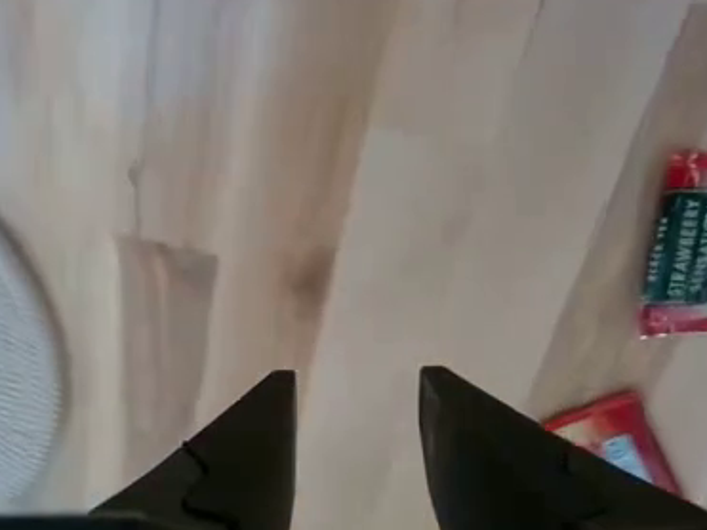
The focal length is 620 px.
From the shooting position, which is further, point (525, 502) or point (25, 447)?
point (25, 447)

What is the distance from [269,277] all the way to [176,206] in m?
0.04

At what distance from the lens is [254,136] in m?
0.21

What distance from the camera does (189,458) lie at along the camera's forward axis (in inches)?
2.77

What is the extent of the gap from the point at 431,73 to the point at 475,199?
0.05m

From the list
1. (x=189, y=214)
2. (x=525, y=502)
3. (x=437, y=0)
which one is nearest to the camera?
(x=525, y=502)

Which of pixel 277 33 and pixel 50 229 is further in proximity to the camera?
pixel 50 229

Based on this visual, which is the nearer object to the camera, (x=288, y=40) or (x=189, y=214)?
(x=288, y=40)

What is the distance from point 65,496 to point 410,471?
0.544 feet

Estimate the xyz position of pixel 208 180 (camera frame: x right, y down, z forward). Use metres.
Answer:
(-0.053, -0.031, 0.222)

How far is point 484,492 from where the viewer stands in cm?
7.7

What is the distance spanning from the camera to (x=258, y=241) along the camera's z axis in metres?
0.23

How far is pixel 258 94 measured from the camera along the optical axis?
21.0 centimetres

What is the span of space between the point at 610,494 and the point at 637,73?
178mm

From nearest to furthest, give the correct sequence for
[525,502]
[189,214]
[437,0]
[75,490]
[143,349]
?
[525,502] → [437,0] → [189,214] → [143,349] → [75,490]

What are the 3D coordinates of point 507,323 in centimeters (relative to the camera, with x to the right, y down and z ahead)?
(5.9, 2.3, 24.2)

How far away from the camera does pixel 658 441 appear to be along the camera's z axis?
26.3cm

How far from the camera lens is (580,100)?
0.21m

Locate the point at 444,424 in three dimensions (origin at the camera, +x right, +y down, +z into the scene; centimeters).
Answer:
(1.3, 2.3, 8.9)

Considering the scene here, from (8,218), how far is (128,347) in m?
0.07

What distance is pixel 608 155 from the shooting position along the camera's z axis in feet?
0.71

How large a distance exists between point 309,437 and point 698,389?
15.8cm

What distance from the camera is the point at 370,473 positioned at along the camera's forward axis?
0.896 feet
